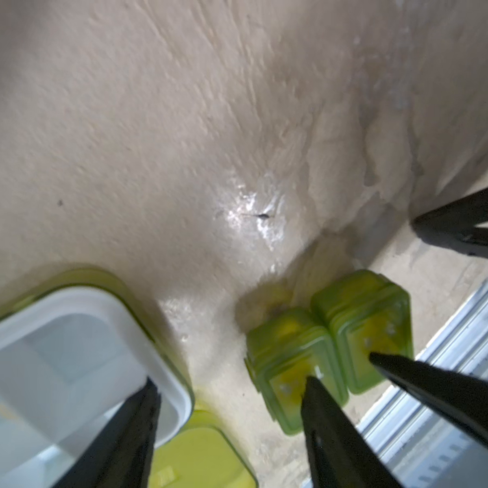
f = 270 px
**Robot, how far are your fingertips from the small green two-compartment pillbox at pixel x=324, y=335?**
3.6 cm

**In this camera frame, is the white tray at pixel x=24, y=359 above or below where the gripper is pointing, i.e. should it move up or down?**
Up

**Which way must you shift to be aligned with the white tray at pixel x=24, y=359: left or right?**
Left

